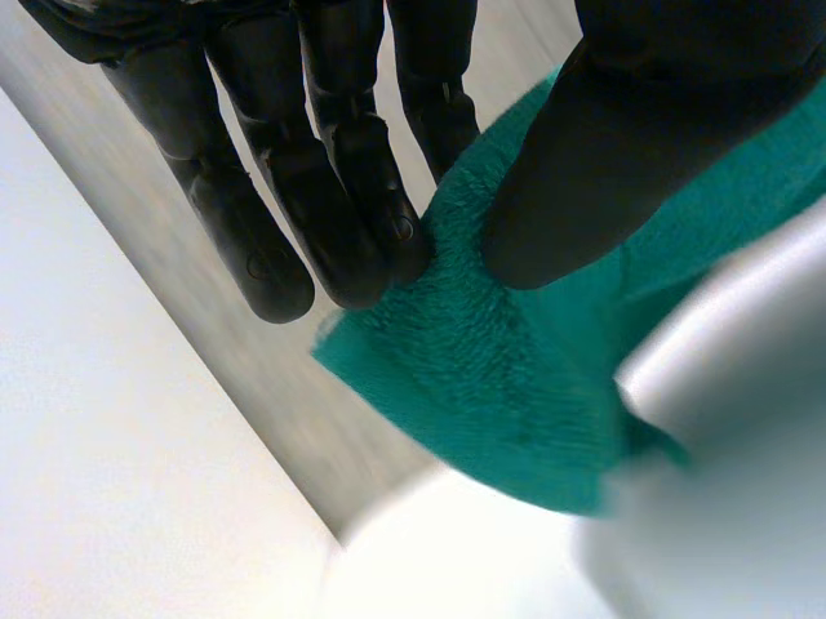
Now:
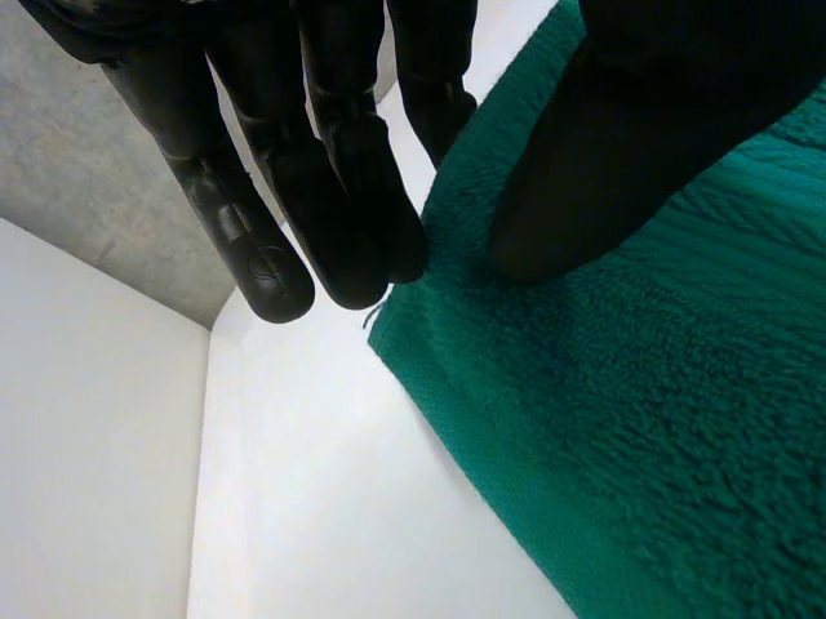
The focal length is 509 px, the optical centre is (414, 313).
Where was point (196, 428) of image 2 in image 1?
out of view
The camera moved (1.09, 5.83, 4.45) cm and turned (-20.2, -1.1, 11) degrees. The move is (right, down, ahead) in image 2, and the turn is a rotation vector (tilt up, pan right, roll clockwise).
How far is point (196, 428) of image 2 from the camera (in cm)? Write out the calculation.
Same point in image 1: out of view, so can't triangulate
Estimated depth ~ 44.3 cm
